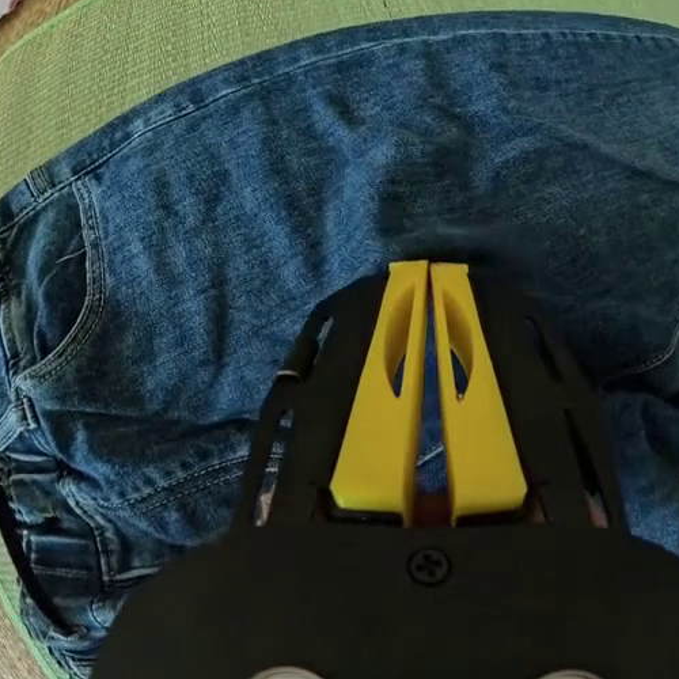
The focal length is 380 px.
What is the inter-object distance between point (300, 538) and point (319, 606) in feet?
0.037

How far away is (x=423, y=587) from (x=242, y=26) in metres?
0.349

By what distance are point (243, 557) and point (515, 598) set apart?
0.042m

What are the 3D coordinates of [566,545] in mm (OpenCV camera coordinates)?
(33, 34, 48)

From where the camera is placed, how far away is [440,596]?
48 millimetres

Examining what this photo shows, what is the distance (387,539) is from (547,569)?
2.5 cm

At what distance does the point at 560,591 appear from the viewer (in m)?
0.044

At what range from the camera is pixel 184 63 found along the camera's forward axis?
23.8cm

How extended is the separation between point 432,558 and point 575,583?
2.2cm

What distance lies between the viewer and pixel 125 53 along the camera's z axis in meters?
0.243

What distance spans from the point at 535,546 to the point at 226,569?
0.048 m

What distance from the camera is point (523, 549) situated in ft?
0.163

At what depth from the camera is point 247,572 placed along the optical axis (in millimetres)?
56

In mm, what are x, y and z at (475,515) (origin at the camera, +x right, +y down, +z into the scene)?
(23, 33, 64)

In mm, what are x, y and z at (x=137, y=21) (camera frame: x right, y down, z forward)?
(-201, -264, 246)

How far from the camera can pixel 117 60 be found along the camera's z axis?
0.243m

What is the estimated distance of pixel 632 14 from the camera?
0.743 ft

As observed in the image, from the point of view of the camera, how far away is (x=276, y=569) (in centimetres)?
5.5
